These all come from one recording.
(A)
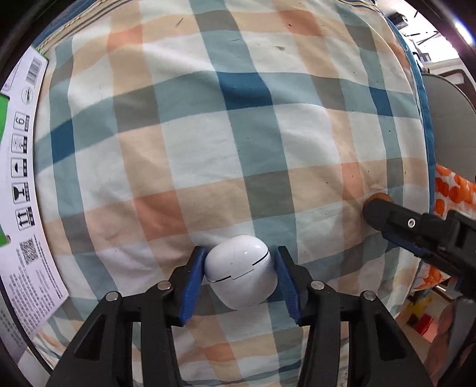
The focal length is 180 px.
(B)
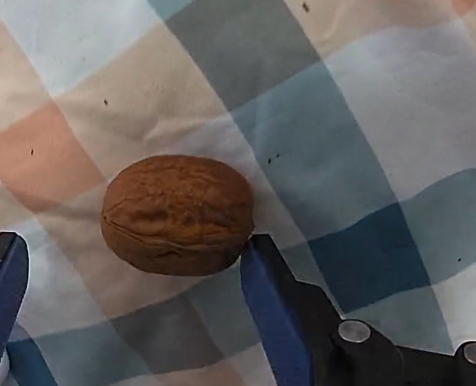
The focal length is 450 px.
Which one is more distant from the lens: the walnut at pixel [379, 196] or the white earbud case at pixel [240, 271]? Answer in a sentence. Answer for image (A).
I'd go with the walnut.
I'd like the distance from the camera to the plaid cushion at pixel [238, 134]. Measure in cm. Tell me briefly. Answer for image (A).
11.2 centimeters.
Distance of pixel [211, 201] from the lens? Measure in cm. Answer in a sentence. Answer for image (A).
The camera is 11.7 centimeters from pixel [211, 201].
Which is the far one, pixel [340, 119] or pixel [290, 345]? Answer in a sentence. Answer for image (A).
Pixel [290, 345] lies farther out.
